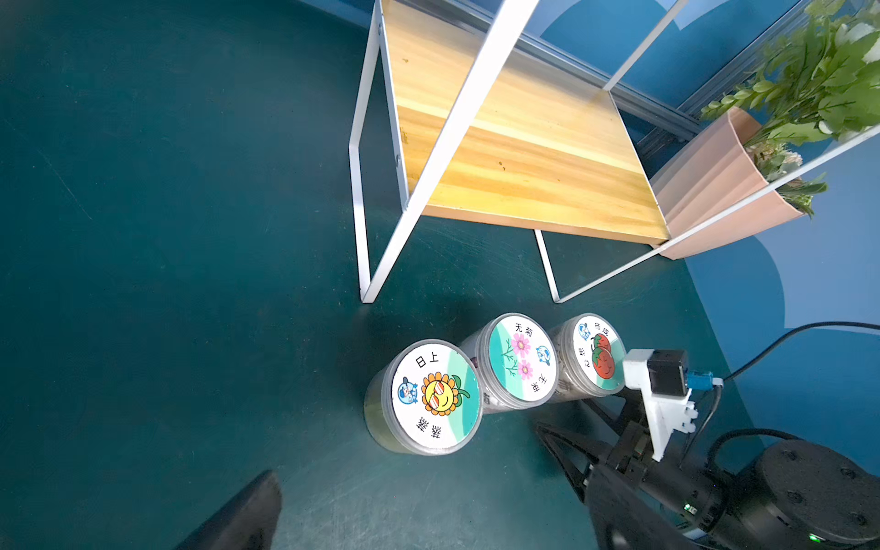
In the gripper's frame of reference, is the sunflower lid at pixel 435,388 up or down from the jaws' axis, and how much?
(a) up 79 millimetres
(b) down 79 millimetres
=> b
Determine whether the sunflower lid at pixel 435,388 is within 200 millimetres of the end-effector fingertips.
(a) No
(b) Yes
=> b
